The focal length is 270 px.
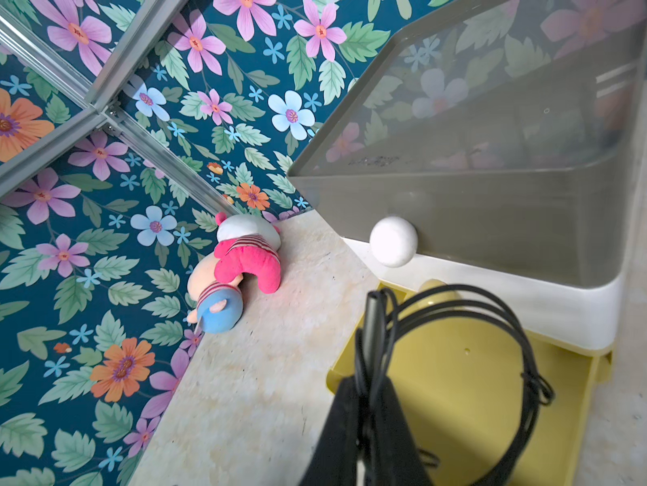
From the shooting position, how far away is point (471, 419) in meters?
0.223

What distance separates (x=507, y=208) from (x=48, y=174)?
0.733m

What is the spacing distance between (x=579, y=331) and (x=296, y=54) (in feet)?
1.556

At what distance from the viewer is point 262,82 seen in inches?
19.04

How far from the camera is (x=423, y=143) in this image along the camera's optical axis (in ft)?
0.460

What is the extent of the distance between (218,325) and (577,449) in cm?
52.1

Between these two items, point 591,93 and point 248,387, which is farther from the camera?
point 248,387

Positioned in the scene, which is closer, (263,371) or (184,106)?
(263,371)

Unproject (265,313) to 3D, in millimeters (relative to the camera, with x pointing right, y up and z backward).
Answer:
(-101, -119, -516)

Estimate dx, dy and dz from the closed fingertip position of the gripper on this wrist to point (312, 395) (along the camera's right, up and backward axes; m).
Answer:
(-0.024, -0.130, -0.255)

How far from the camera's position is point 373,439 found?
0.072 meters

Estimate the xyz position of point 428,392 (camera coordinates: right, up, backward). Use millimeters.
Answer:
(103, -136, -258)

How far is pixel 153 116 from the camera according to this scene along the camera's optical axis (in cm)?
61.6

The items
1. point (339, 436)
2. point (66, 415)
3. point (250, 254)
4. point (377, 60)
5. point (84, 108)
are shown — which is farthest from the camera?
point (84, 108)

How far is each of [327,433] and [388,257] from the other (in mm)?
96

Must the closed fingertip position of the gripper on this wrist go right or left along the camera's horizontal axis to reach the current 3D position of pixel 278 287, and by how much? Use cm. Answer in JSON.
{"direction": "left", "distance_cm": 9.4}

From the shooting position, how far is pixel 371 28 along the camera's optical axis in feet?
1.217

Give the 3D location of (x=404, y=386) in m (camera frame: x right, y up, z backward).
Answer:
(0.086, -0.137, -0.275)

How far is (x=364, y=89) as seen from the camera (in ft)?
0.812

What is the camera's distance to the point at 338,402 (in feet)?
0.260

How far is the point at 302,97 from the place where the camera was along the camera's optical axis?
1.576ft

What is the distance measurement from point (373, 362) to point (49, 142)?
0.698 metres

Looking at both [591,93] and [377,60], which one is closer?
[591,93]

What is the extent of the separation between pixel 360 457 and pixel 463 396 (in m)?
0.212

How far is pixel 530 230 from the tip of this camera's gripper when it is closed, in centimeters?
9.4

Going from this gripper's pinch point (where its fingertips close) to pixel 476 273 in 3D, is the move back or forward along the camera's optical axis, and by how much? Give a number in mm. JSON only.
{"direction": "forward", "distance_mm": 57}

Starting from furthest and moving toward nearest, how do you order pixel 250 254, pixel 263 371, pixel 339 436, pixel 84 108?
pixel 84 108 > pixel 250 254 > pixel 263 371 > pixel 339 436
